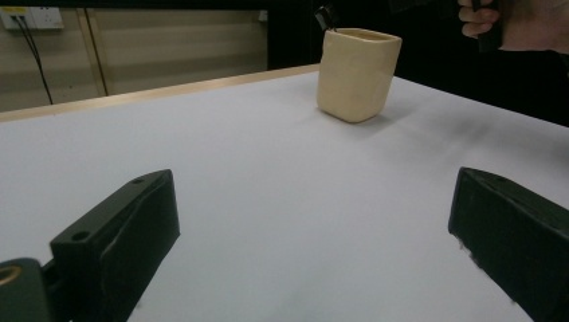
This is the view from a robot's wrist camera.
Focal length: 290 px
[request] What's the cream square cup @ (358,74)'s width?
[reply] Just about 96 mm.
